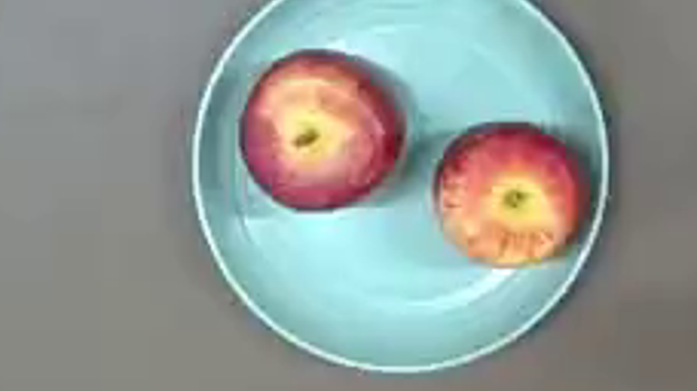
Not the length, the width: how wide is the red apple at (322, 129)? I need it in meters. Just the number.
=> 0.07
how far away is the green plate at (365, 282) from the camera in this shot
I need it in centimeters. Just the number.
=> 59
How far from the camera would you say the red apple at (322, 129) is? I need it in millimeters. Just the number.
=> 525
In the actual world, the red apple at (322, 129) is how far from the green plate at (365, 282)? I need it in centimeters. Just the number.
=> 10
